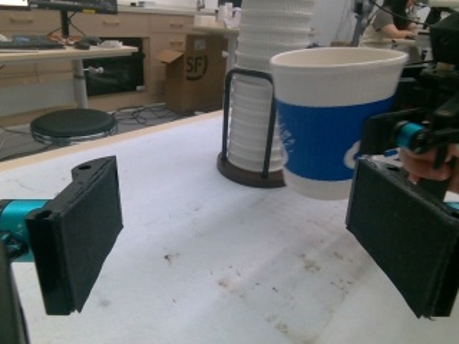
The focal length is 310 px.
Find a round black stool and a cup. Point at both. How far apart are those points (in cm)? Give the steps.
Round black stool: at (66, 126), depth ≈ 114.4 cm
Cup: at (336, 82), depth ≈ 17.3 cm
Difference in the image plane ≈ 59.9 cm
Depth difference = 114.4 − 17.3 = 97.1 cm
Distance = √(difference in the image plane² + depth difference²) = √(59.9² + 97.1²) = 114.1 cm
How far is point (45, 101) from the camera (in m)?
1.833
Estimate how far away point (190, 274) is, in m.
0.238
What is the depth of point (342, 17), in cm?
391.7
